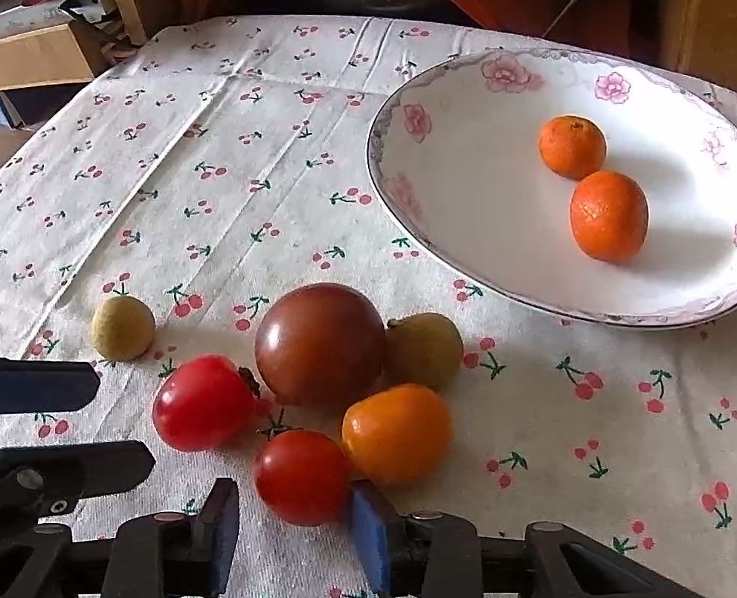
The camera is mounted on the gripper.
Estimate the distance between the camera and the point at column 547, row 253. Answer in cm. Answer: Relative to the camera, the point at column 547, row 253 sits at a depth of 21.5 centimeters.
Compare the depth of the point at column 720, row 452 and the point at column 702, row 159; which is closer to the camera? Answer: Looking at the point at column 720, row 452 and the point at column 702, row 159, what sits nearer the lens is the point at column 720, row 452.
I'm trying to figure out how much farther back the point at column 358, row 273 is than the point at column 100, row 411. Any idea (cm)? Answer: With the point at column 100, row 411 set to zero depth, the point at column 358, row 273 sits at 3.5 centimeters.
